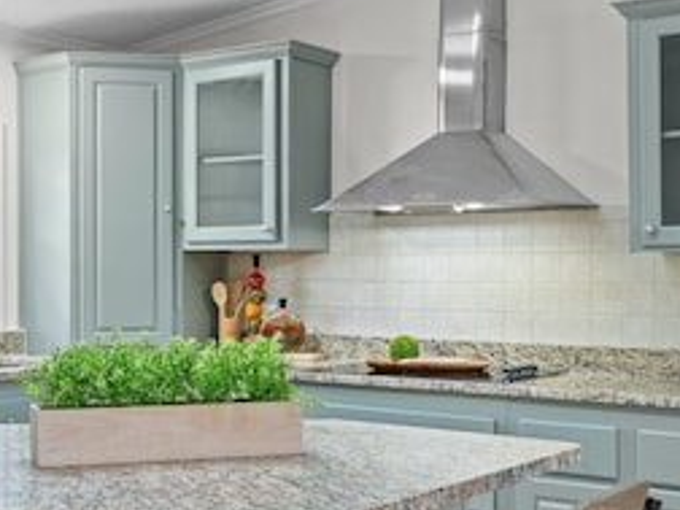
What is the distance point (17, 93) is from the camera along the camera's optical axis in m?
4.90

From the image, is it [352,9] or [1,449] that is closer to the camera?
[1,449]

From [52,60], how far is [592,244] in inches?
88.0

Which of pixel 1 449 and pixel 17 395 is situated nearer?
pixel 1 449

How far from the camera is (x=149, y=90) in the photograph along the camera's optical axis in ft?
16.1

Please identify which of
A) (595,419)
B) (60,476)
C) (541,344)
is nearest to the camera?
(60,476)

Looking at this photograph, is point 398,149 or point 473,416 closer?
point 473,416

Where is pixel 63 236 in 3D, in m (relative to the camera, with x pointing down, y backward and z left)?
(-0.08, -4.75, 1.12)

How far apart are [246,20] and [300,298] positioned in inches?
48.9

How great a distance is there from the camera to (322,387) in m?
4.23

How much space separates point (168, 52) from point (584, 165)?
2040mm

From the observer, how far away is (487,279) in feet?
15.3

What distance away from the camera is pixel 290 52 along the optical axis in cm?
472

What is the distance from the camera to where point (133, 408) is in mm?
2096

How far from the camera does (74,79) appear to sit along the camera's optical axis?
15.6 feet

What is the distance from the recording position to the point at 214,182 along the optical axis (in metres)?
4.91

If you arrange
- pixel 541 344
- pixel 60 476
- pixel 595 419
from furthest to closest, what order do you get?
pixel 541 344 > pixel 595 419 > pixel 60 476

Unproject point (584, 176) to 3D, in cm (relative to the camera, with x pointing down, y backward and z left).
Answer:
(-28, -442, -87)

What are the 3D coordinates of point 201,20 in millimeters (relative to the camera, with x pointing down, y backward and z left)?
(-1034, -5217, 616)

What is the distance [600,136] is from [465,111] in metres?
0.48

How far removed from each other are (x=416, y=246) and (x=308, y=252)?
0.52 meters

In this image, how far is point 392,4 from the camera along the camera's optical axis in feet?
16.0

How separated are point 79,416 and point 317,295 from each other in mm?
3070
